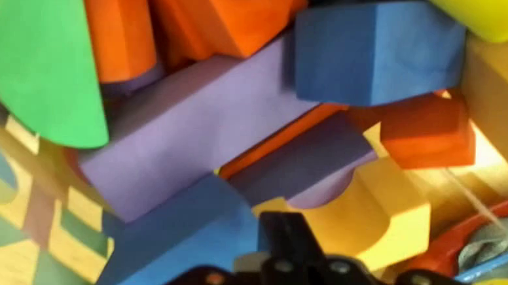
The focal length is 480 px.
- Can you tell whether the smaller blue block seen at (378,53) is broader than 1 inch?
- yes
- How far off is the large blue block seen at (178,246) from whoever took this picture? Roughly is fine.
- approx. 8 inches
